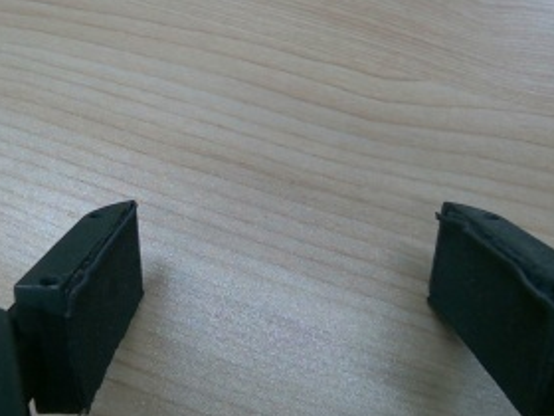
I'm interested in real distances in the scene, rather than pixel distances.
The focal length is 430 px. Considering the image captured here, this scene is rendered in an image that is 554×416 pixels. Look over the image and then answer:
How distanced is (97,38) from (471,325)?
14.1cm

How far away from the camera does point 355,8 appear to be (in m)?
0.157

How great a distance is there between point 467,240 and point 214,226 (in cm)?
6.1

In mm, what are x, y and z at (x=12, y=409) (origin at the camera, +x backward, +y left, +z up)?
(-47, 30, -23)

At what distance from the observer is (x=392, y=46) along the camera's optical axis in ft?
0.486

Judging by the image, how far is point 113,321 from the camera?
7.6cm

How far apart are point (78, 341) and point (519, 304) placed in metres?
0.067

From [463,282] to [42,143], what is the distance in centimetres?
11.6

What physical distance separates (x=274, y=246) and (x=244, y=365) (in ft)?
0.098

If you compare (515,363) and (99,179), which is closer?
(515,363)

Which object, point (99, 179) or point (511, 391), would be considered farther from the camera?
point (99, 179)

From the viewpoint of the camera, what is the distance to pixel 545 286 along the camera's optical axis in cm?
6.4

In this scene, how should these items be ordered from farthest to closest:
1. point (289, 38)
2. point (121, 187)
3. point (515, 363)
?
point (289, 38) → point (121, 187) → point (515, 363)

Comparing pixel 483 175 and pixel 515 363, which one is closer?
pixel 515 363

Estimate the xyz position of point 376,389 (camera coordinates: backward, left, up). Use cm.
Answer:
(-9.7, -2.2, -4.0)

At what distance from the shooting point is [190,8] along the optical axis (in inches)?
6.03

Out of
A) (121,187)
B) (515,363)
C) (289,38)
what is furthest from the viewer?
(289,38)

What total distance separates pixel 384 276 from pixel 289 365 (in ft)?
0.106

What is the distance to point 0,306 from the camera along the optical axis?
0.099 m

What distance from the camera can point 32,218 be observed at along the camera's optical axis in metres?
0.110

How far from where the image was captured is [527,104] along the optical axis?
139 mm

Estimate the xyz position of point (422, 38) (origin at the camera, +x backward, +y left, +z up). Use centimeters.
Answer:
(-15.0, -5.0, 5.8)

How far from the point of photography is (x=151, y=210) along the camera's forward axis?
0.374 ft
